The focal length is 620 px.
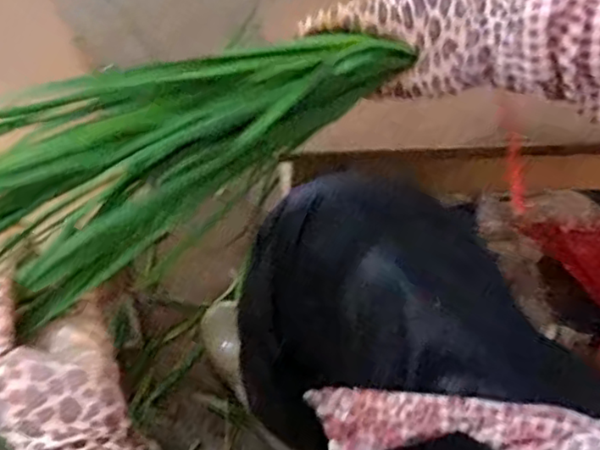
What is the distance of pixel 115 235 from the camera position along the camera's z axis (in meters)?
0.377

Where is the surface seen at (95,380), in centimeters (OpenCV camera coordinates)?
(-11.6, 8.6, 33.8)

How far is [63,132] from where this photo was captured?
0.384 m

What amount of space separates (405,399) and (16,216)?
0.981 feet

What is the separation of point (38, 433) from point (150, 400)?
1.751 ft

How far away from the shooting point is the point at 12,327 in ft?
1.079

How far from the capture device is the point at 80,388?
330 mm

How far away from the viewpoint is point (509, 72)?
0.425m

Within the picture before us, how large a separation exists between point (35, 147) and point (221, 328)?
20.89 inches

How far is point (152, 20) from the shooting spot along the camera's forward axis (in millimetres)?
1396

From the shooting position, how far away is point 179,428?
839 mm

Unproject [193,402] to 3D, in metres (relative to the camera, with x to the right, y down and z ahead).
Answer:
(-0.151, 0.235, 0.848)

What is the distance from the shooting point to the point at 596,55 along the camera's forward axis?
0.410 m

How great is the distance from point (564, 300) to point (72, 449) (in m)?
0.799

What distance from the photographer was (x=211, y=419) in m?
0.858

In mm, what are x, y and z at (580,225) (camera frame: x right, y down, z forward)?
(380, -7, 1024)

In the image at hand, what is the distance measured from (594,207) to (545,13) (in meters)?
0.678

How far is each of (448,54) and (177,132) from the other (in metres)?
0.183
